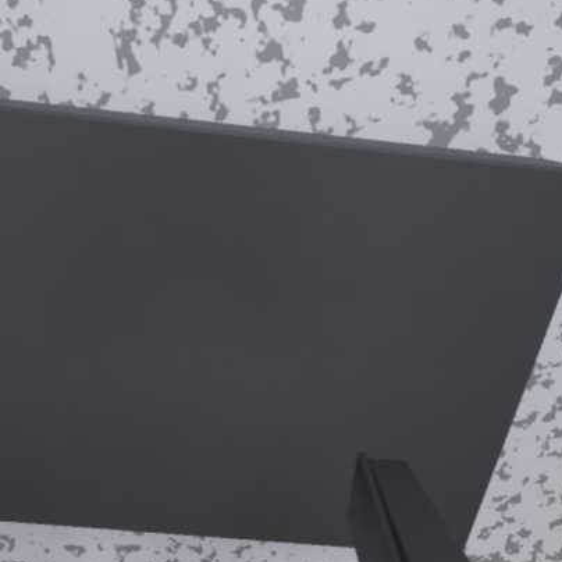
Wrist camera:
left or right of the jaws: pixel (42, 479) Left
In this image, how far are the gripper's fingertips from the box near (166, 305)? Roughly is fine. Around 0.04 m
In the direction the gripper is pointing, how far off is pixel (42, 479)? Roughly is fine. Around 0.03 m
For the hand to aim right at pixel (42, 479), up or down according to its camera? Down
